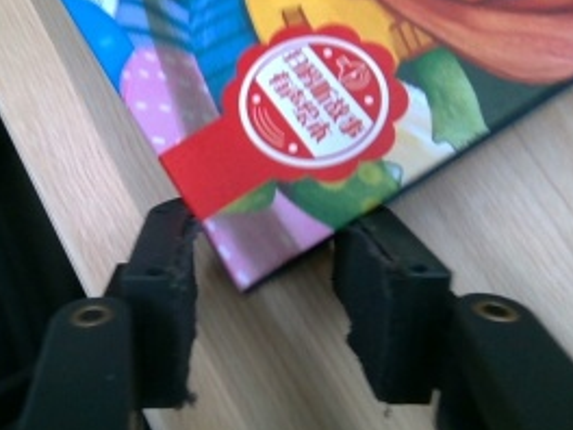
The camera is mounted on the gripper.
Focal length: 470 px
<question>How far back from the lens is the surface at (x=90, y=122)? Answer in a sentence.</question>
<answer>The picture puts the surface at (x=90, y=122) at a depth of 4.8 inches.</answer>
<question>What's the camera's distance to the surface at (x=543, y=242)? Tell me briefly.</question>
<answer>The surface at (x=543, y=242) sits 4.6 inches from the camera.</answer>
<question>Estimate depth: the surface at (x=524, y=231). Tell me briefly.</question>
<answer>The surface at (x=524, y=231) sits 4.7 inches from the camera.</answer>
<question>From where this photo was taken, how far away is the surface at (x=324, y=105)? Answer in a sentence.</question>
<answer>The camera is separated from the surface at (x=324, y=105) by 3.3 inches.</answer>
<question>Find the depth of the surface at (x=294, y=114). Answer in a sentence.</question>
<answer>The picture puts the surface at (x=294, y=114) at a depth of 3.3 inches.</answer>
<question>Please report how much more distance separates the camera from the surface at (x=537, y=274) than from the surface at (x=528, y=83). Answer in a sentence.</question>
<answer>The depth of the surface at (x=537, y=274) exceeds that of the surface at (x=528, y=83) by 1.2 inches.</answer>
